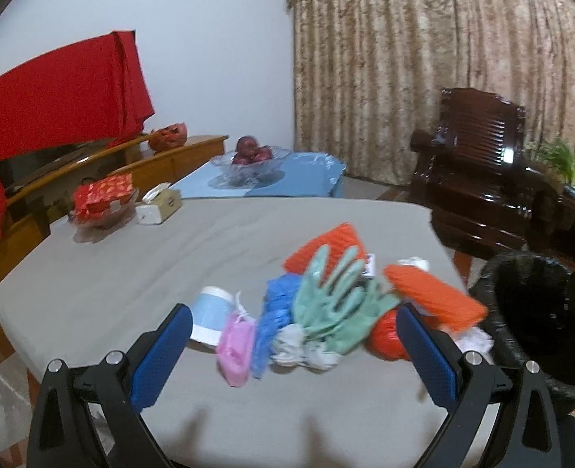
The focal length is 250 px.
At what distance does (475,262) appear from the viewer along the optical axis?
1097 mm

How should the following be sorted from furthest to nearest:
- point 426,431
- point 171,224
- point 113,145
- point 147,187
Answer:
point 147,187, point 113,145, point 171,224, point 426,431

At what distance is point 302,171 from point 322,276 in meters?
0.666

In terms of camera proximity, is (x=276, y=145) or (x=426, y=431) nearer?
(x=426, y=431)

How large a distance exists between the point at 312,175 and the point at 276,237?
0.419 m

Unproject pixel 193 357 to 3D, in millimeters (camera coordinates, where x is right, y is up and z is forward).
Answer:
(-117, -150, 262)

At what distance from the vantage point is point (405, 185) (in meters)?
2.111

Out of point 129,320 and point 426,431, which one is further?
point 129,320

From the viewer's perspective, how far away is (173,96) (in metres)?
1.432

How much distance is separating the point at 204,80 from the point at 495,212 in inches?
84.28

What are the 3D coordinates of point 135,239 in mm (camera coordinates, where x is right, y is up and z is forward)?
(-375, -12, 531)

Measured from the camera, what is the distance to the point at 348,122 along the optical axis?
2.191m

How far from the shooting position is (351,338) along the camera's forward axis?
243 millimetres

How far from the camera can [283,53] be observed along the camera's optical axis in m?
2.101

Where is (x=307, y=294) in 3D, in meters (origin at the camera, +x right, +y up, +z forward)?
(0.022, -0.068, 0.272)

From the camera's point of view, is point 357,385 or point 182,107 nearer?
point 357,385

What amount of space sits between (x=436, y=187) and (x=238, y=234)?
3.864ft

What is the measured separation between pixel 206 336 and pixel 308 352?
11.8 cm

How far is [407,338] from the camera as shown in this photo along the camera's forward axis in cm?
9.0

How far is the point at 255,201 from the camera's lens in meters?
0.660

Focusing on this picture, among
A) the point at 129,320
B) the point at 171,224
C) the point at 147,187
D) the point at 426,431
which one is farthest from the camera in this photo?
the point at 147,187

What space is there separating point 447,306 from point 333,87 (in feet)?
8.054

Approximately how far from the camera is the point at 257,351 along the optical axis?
0.827 feet
